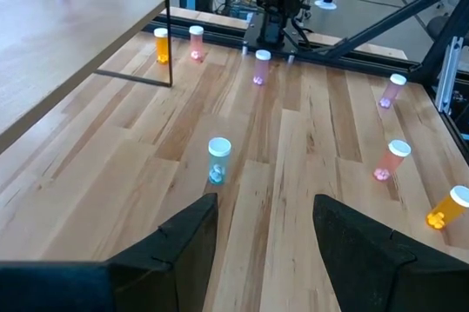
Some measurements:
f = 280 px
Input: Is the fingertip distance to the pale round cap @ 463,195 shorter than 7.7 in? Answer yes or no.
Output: No.
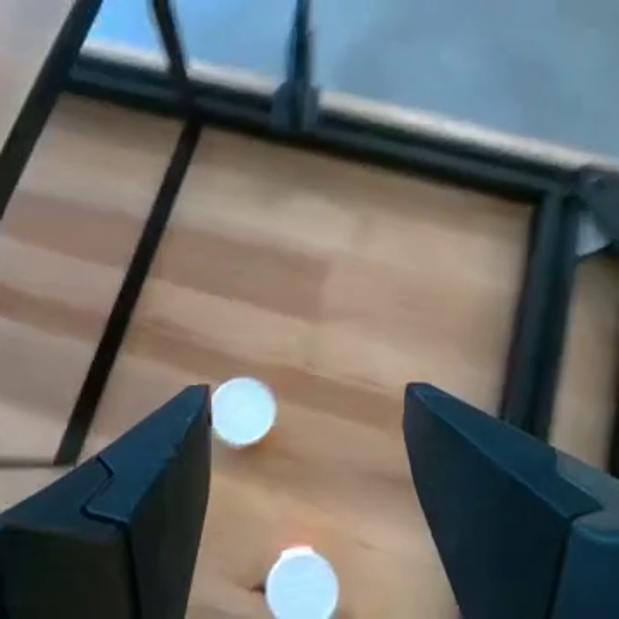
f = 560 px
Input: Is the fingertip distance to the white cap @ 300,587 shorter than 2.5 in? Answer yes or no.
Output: No.
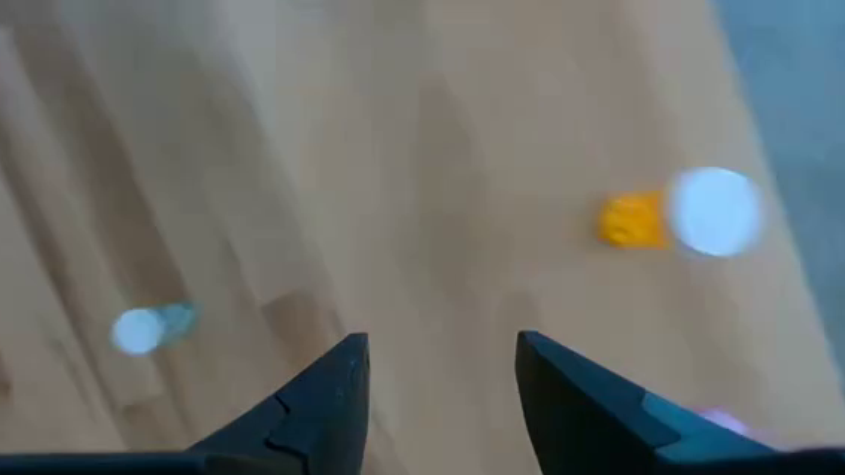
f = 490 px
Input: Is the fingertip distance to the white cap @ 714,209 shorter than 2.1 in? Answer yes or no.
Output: No.
